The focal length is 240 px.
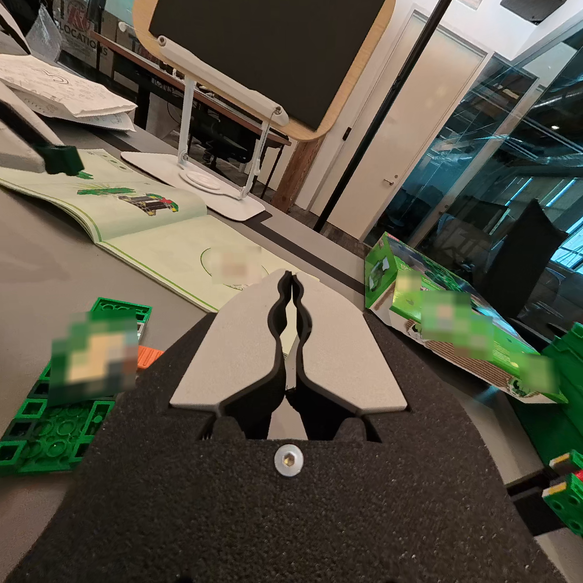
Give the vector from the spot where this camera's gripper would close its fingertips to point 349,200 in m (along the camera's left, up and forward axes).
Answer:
(-0.851, 1.331, 3.474)

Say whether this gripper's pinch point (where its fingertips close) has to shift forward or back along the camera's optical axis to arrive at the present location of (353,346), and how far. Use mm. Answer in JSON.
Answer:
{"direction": "back", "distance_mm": 63}

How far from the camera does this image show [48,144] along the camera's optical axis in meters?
0.108

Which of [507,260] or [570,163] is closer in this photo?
[507,260]

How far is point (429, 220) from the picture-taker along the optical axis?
3.500 meters

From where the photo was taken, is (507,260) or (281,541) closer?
(281,541)

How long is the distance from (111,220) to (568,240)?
685.1 cm

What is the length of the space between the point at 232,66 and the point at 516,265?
1045 millimetres

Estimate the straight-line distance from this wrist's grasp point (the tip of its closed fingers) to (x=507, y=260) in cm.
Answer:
100.7

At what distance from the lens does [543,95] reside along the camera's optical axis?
291.8cm

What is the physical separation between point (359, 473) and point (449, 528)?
0.051 ft

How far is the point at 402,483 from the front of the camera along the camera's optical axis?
0.152 ft

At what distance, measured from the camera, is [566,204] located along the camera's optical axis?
15.183 feet

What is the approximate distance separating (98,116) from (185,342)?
1.791 feet

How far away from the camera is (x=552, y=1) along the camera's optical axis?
85.00 inches

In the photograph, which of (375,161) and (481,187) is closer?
(375,161)

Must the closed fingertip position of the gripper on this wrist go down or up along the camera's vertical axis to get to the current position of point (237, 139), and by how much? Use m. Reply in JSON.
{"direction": "up", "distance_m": 0.968}

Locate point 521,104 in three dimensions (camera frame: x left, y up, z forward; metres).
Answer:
(-2.670, 2.176, 2.843)

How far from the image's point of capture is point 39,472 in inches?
3.82

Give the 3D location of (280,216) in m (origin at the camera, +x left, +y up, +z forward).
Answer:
(0.025, 0.169, 0.547)

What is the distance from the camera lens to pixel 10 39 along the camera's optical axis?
1.803 ft

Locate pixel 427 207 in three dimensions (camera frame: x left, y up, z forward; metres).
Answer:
(-1.944, 1.203, 3.491)

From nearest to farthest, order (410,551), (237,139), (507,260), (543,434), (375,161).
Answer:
(410,551) → (543,434) → (507,260) → (237,139) → (375,161)

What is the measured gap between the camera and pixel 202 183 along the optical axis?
43.8cm

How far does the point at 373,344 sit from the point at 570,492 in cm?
14.6

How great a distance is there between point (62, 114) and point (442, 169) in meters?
4.015

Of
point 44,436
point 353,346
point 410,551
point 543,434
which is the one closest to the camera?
point 410,551
